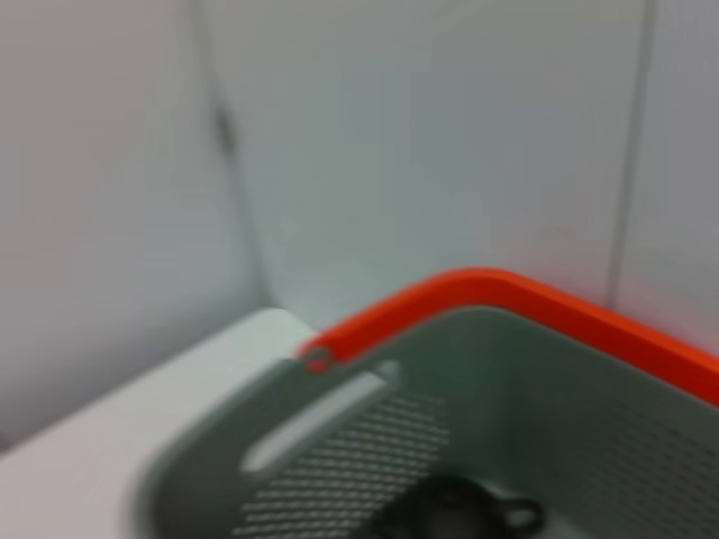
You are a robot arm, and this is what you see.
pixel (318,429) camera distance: 41.6cm
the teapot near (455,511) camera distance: 43.9cm
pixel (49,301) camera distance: 64.1cm
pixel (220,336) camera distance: 71.4cm
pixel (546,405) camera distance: 44.2cm
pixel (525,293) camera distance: 41.1cm
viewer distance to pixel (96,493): 56.1cm
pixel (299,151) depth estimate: 58.4cm
